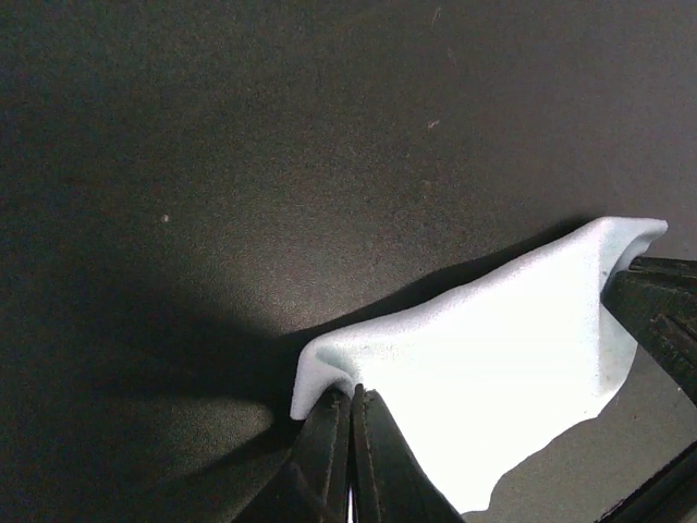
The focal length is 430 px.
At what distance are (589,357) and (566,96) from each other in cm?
8.1

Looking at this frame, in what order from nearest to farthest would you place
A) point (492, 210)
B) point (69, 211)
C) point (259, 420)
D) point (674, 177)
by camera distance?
point (69, 211)
point (259, 420)
point (492, 210)
point (674, 177)

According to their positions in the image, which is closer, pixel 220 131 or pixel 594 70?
pixel 220 131

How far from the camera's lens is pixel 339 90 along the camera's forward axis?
3.35 inches

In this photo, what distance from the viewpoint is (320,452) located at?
2.51 inches

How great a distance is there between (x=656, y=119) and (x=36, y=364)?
0.18 m

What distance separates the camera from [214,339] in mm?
82

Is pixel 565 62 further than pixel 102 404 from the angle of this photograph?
Yes

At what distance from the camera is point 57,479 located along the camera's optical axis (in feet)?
0.24

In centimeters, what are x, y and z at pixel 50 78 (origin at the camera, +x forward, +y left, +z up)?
(6.3, 4.5, 2.8)

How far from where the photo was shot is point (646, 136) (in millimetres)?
138

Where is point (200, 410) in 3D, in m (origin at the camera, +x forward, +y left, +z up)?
(0.083, 0.029, -0.028)

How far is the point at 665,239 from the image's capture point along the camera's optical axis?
0.15m

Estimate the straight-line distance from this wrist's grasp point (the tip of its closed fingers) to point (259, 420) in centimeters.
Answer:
2.0

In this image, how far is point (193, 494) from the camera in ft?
0.28

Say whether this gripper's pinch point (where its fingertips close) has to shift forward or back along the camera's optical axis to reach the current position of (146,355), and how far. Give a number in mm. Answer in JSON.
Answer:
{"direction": "back", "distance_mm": 19}

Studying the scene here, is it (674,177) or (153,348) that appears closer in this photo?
(153,348)

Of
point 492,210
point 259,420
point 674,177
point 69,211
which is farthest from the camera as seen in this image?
point 674,177

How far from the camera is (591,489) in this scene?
16.0 centimetres

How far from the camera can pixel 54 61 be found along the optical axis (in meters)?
0.06

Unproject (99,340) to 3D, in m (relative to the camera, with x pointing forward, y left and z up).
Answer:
(0.072, 0.043, -0.013)

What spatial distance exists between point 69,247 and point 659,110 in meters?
0.17

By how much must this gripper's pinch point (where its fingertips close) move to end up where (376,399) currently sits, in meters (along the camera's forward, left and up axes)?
(-0.011, -0.005, 0.007)

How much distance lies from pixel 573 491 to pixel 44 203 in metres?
0.18

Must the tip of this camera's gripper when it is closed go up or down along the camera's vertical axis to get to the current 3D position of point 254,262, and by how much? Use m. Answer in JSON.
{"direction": "up", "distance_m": 0.034}

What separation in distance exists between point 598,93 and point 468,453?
11.0cm

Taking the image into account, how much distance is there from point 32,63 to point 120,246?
2.9 cm
